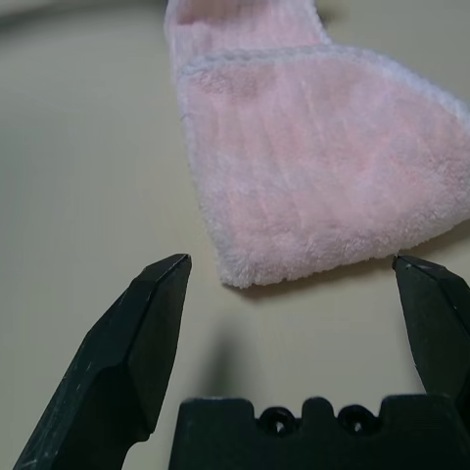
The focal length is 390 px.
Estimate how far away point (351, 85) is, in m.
0.214
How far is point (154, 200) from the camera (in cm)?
20.1
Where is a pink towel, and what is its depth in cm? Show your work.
Location: (330, 157)
Opposite edges: (189, 150), (437, 88)
Size in the image = sqrt((437 - 189)^2 + (150 - 88)^2) = 256 px
Physical size: about 13.0 cm
Distance = focal length * physical size / size in the image = 390 * 13.0 / 256 = 19.8 cm
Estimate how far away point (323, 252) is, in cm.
16.5
